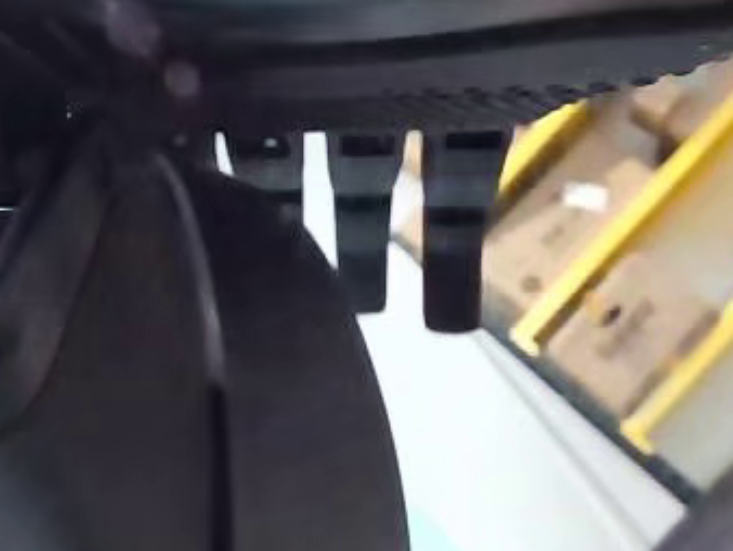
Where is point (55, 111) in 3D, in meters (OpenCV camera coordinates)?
(-0.030, -0.016, 0.059)

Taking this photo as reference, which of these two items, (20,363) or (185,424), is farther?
(185,424)

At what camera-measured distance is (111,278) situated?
0.198 ft

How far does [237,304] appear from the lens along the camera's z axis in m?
0.08

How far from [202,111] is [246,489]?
0.05 m

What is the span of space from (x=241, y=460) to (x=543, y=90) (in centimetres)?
5.4

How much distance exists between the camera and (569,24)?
0.07 metres

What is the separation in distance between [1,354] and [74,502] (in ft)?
0.06

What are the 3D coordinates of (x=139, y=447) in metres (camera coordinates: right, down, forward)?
(-0.023, 0.018, 0.065)

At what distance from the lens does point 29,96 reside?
0.06 meters

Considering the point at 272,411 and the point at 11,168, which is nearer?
the point at 11,168

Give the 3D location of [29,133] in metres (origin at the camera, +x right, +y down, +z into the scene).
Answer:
(-0.031, -0.013, 0.057)

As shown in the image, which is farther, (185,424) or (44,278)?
(185,424)

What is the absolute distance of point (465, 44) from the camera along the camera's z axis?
6.3 cm

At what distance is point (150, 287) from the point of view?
0.218 ft

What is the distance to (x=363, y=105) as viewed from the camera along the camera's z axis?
0.07 m

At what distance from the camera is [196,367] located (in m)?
0.07

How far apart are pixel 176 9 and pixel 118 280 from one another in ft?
0.09

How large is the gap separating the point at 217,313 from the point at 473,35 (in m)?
0.04

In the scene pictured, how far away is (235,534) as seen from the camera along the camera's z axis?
0.08 meters
